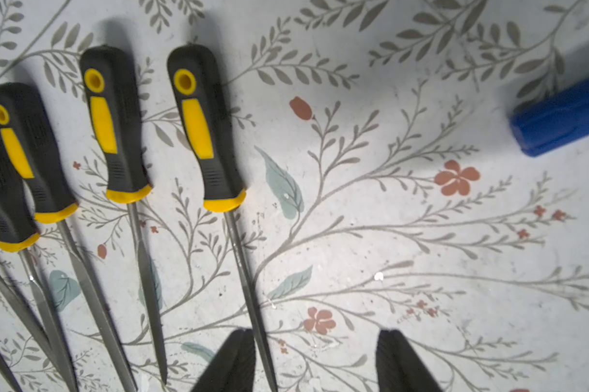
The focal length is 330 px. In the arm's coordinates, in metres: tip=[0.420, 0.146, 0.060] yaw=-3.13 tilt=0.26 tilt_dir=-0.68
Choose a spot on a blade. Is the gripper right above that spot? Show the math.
Blade: pixel (82, 266)
Going straight down, the gripper lands at: (344, 247)
Gap right in the image ≈ -0.138 m
Gap up in the image ≈ -0.026 m
Image right, in the arm's axes = (cos(yaw), sin(yaw)) = (cos(-3.13), sin(-3.13)) = (-1.000, -0.012)
Image up, in the arm's axes = (-sin(yaw), cos(yaw)) = (0.012, -1.000)
Move = gap right · image right + gap up · image up = -0.138 · (-1.000, -0.012) + (-0.026) · (0.012, -1.000) = (0.138, 0.028) m
New position = tip + move = (0.420, 0.146) + (0.138, 0.028) = (0.558, 0.174) m
Length of the move = √(0.138² + 0.028²) = 0.141 m
Lined up (within 0.02 m)? 0.141 ≥ 0.02, so no
